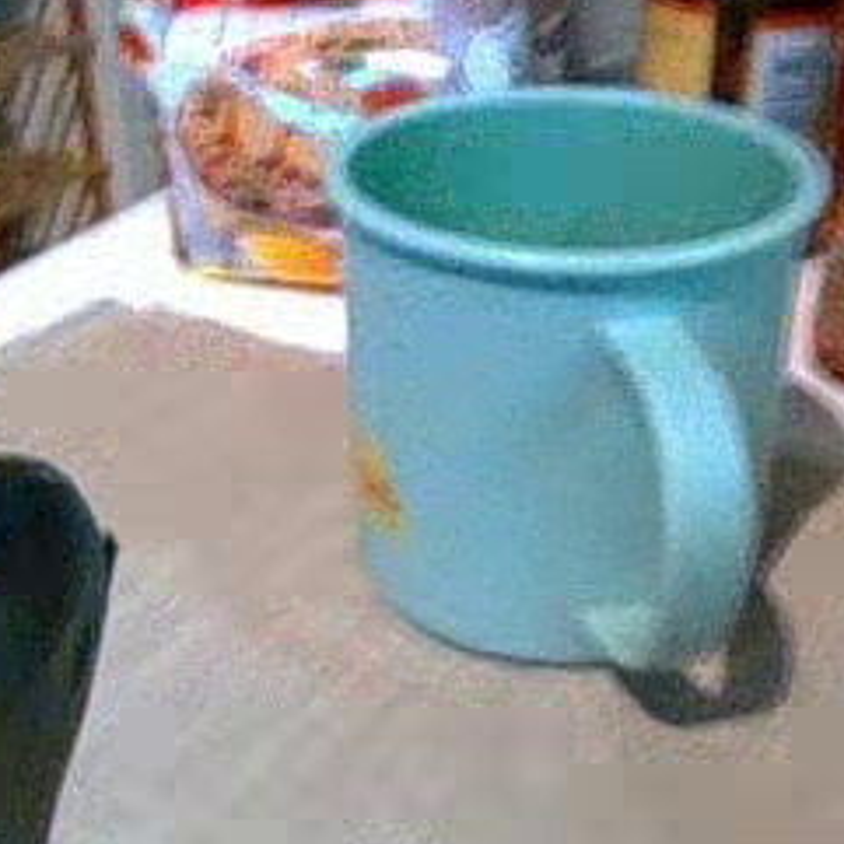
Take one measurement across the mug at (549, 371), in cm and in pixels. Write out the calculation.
Actual span ~ 7.4 cm
Edge pixels: (346, 332), (783, 416)
Apparent span = sqrt((783 - 346)**2 + (416 - 332)**2) = 445 px
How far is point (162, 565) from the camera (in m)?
0.270
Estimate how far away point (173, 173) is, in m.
0.376
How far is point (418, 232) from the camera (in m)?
0.208
